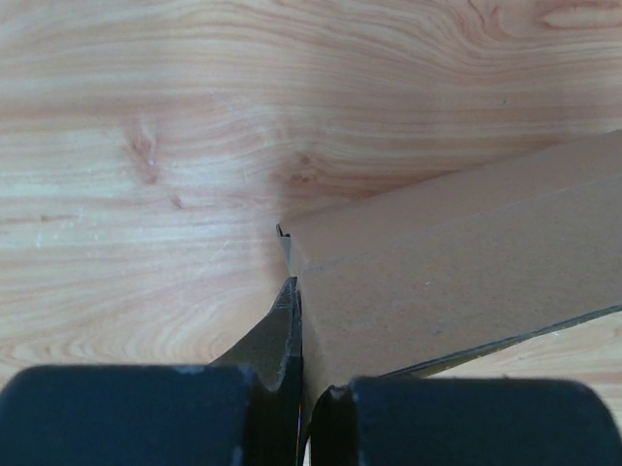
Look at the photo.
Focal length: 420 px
<question>Estimate the distance from the camera to pixel column 252, row 362. Give it in cm.</question>
<answer>7.7 centimetres.</answer>
<question>Which has the larger distance to the camera, pixel column 286, row 354 or pixel column 316, row 18?</question>
<answer>Pixel column 316, row 18, by depth.</answer>
<question>Please determine how far apart pixel column 286, row 354 and pixel column 100, row 68 are. Give it in cm.</question>
<answer>Approximately 21.4 centimetres.</answer>
<question>Taking 46 centimetres as the threshold, is pixel column 609, row 52 beyond it from the camera?</question>
<answer>No.</answer>
<question>Compare the depth of pixel column 348, row 340 and pixel column 591, row 42; which is closer to the camera?</question>
<answer>Pixel column 348, row 340 is in front.</answer>
<question>Depth of pixel column 100, row 68 from the viewer? Give it in cm.</question>
<answer>It's about 22.7 centimetres away.</answer>
<question>How far is pixel column 316, row 18 to pixel column 252, row 362? Give it in cm.</question>
<answer>Around 21.0 centimetres.</answer>
